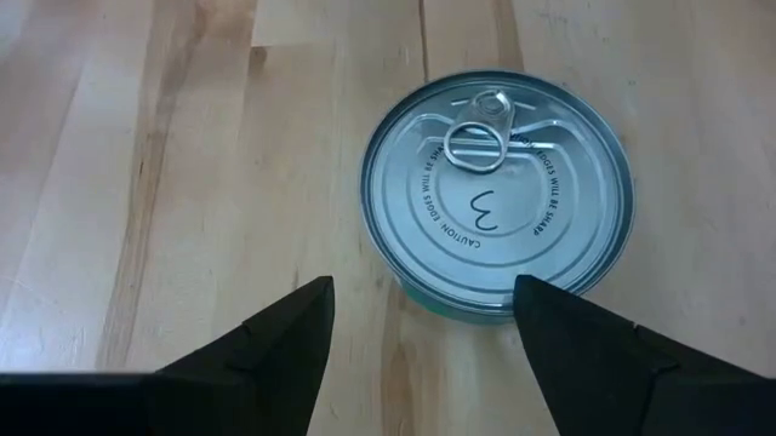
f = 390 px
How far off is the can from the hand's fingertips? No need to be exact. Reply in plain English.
Roughly 0.05 metres.
